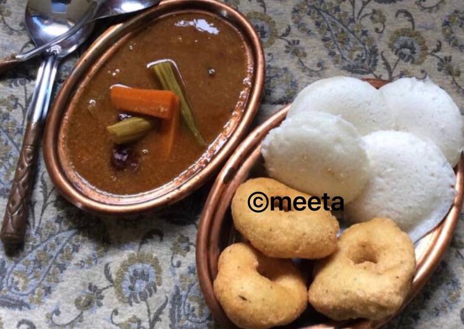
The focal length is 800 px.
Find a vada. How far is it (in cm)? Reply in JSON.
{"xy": [283, 223], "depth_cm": 49.5}
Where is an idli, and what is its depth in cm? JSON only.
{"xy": [405, 183], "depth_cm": 51.5}
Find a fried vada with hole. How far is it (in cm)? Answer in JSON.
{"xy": [365, 273], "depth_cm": 48.2}
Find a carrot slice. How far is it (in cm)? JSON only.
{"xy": [144, 101], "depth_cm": 59.1}
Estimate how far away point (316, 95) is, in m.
0.534
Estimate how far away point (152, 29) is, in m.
0.627
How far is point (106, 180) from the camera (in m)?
0.584
